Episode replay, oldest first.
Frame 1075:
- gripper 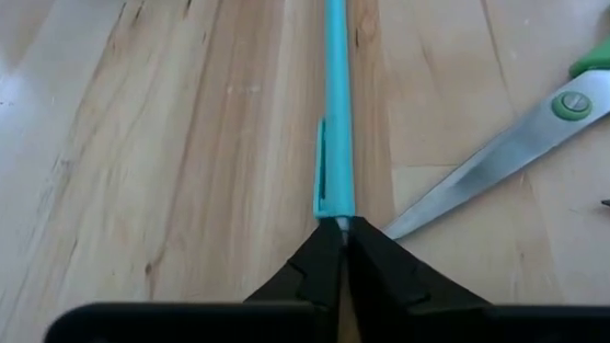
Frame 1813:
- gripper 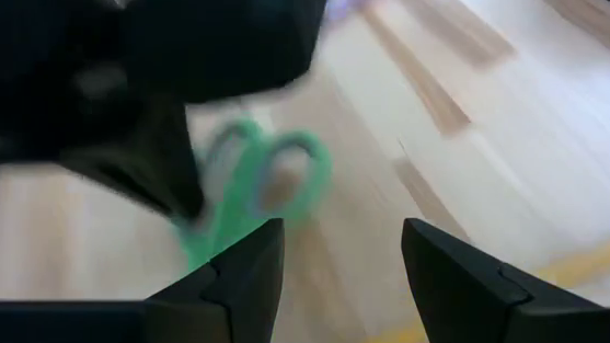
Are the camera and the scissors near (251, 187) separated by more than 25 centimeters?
no

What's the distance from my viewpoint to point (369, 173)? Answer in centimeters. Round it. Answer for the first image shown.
around 10 centimeters

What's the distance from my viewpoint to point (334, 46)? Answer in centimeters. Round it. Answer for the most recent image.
around 22 centimeters

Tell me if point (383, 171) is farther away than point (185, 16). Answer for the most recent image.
yes

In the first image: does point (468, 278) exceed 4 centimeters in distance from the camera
yes

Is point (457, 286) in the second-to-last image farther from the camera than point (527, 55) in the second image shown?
no

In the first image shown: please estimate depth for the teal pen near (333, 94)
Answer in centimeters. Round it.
around 11 centimeters

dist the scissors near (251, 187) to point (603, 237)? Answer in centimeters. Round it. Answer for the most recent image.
around 15 centimeters

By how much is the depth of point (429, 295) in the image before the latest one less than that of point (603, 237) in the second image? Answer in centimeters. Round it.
7 centimeters

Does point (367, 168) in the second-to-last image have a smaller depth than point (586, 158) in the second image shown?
yes

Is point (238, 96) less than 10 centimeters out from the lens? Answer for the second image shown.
yes

